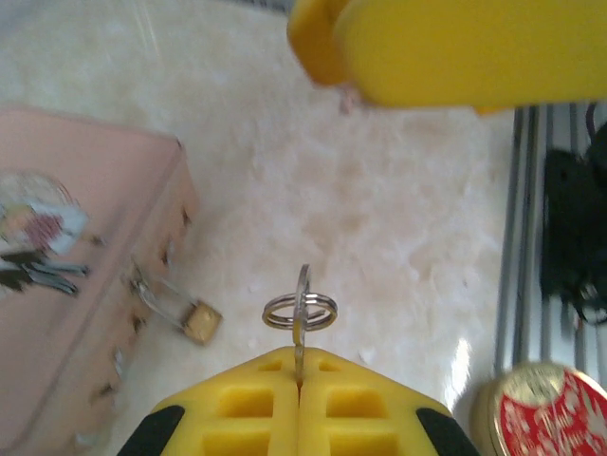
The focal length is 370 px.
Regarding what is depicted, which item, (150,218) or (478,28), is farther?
(150,218)

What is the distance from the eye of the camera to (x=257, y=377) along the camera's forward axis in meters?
0.074

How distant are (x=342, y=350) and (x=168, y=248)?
17.4 centimetres

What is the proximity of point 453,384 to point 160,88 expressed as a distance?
46.8cm

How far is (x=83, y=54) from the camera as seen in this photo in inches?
20.06

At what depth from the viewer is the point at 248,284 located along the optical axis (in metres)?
0.343

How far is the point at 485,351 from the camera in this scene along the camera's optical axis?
1.046 ft

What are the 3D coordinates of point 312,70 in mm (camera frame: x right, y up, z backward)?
(3, 36, -84)

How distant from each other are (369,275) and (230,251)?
5.27 inches

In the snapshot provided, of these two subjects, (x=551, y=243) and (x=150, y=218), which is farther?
(x=551, y=243)

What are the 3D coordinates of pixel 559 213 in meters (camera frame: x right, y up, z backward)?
(0.270, 0.018, -0.381)

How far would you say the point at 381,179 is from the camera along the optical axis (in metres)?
0.416

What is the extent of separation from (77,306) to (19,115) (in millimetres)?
201

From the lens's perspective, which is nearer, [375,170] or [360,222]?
[360,222]

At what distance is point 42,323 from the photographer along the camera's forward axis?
0.756 feet

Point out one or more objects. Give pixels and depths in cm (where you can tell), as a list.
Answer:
- pink box (77, 286): 24.5 cm
- key (301, 306)

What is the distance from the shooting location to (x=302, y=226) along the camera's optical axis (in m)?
0.379

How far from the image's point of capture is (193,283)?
0.341m
